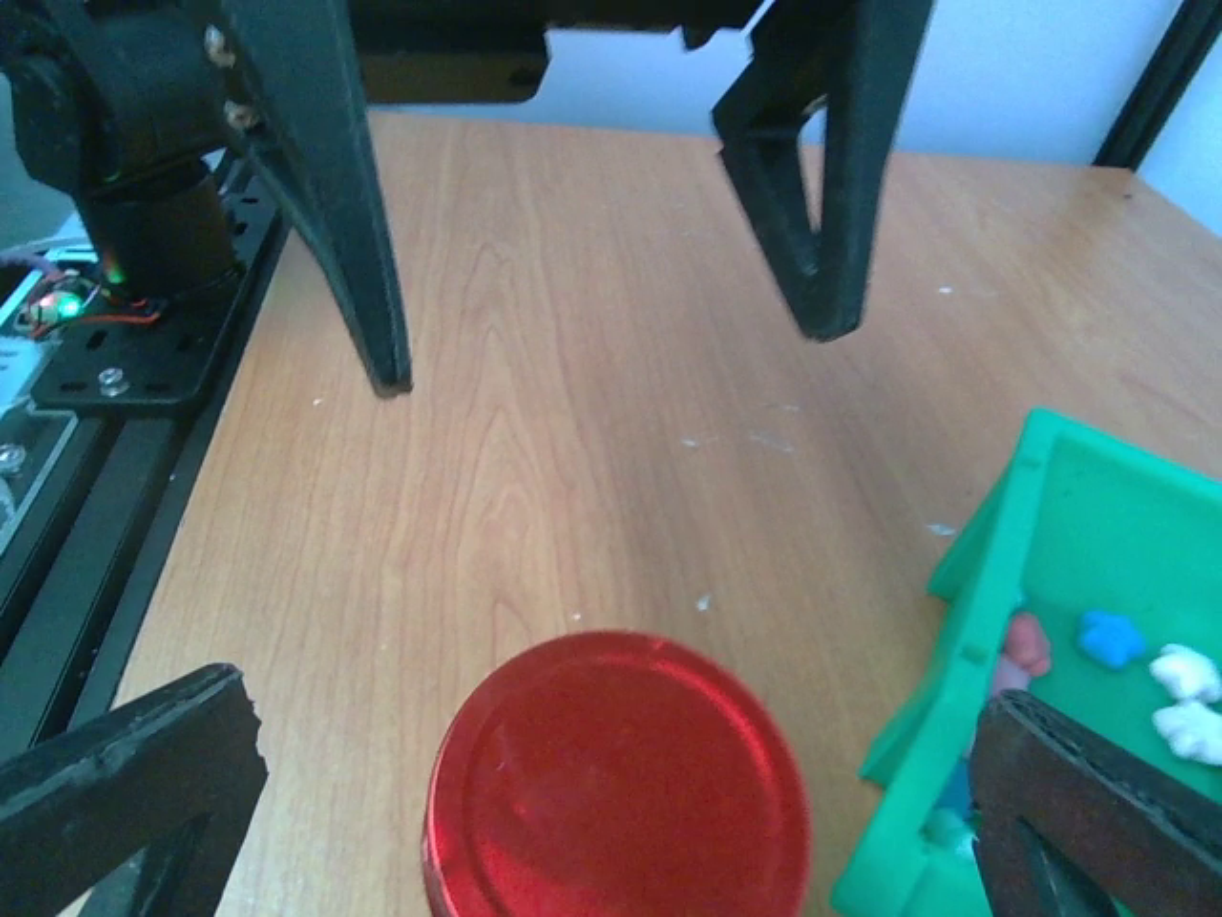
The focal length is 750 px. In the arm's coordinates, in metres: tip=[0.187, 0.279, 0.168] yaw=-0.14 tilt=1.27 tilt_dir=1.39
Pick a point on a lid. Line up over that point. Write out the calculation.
Lid: pixel (611, 788)
Where the gripper would land: (594, 821)
Offset right in the picture ≈ 0.003 m
Offset up in the picture ≈ 0.006 m
Picture right, in the arm's axes = (cos(yaw), sin(yaw)) = (cos(-0.14), sin(-0.14)) = (0.990, -0.140)
Picture up, in the arm's axes = (-sin(yaw), cos(yaw)) = (0.140, 0.990)
Move = offset right × picture right + offset up × picture up = 0.003 × (0.990, -0.140) + 0.006 × (0.140, 0.990) = (0.004, 0.006) m
Target = tip + move = (0.187, 0.279) + (0.004, 0.006) = (0.191, 0.285) m
Length of the move = √(0.004² + 0.006²) = 0.007 m
Lined up already (within 0.02 m)? 0.007 < 0.02, so yes
